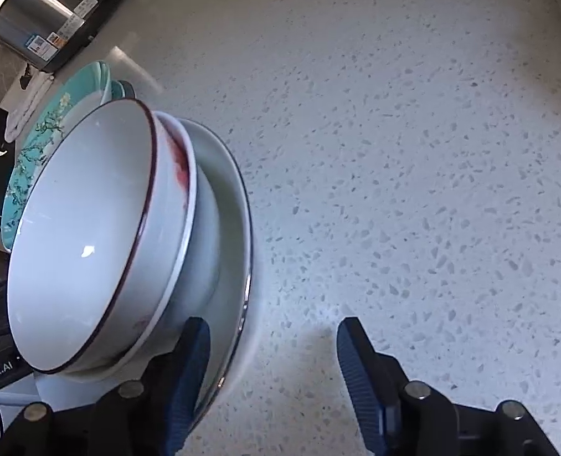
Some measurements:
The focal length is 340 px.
The point at 488,305 appears at a camera distance of 11.0 cm.
The point at 480,378 lies at roughly 10.2 cm from the camera.
The distance between the lens and the point at 281,143 is 18.1 cm.
Seen from the camera, the point at 302,188 lies at a depth of 16.6 cm.
In this image, the point at 214,431 is behind the point at 385,390 by roughly 7.2 cm.
The point at 278,258 appears at a camera distance of 15.9 cm.
